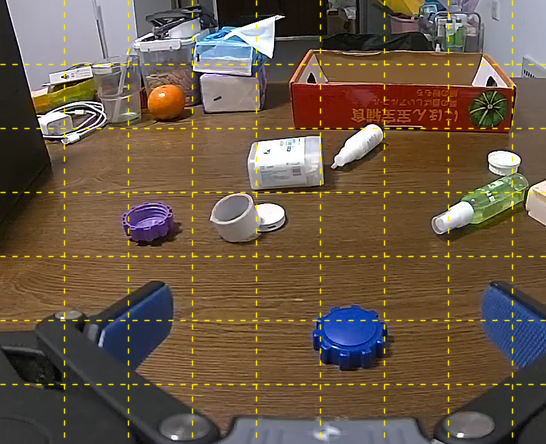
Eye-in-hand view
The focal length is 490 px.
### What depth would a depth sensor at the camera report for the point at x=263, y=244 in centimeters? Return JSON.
{"estimate_cm": 47.3}

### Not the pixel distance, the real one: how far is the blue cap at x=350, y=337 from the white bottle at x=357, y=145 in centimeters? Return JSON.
{"estimate_cm": 32.0}

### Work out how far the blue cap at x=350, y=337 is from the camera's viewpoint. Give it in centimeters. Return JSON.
{"estimate_cm": 33.5}

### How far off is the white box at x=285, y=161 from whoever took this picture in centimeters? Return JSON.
{"estimate_cm": 53.8}

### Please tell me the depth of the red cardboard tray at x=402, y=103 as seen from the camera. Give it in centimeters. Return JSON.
{"estimate_cm": 65.8}

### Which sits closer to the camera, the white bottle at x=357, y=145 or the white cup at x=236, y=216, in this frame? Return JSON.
{"estimate": "white cup"}

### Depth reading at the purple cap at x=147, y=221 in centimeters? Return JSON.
{"estimate_cm": 50.4}

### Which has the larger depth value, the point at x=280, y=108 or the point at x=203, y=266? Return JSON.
{"estimate": "point at x=280, y=108"}

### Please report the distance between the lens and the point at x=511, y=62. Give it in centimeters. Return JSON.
{"estimate_cm": 182.1}

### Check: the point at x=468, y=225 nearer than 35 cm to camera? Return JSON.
{"estimate": false}

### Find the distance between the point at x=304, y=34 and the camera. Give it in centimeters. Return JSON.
{"estimate_cm": 485.5}

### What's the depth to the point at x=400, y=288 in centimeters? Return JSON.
{"estimate_cm": 40.0}

